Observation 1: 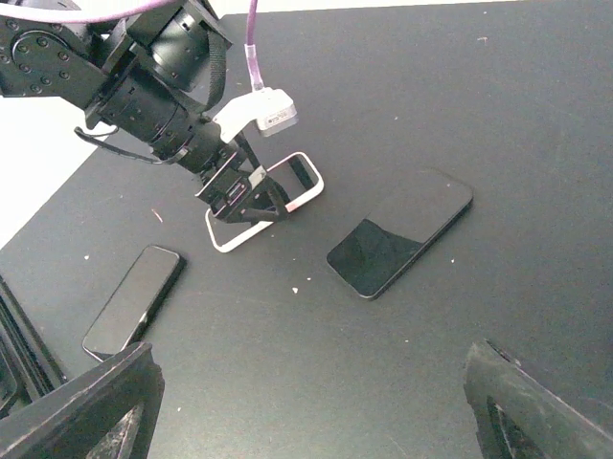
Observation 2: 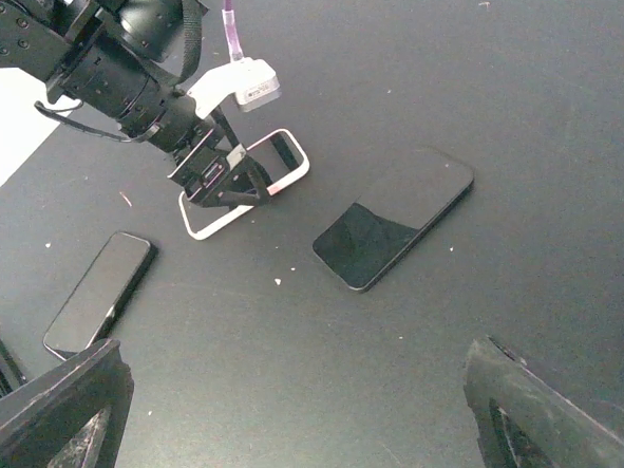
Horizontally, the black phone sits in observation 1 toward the right.
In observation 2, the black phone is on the right.
